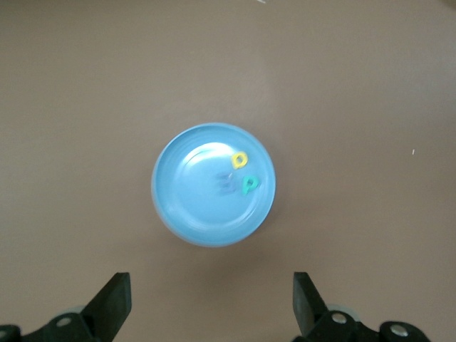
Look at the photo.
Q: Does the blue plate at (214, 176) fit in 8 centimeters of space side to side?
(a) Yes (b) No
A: b
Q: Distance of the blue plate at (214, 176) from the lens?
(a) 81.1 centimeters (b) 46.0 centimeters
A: b
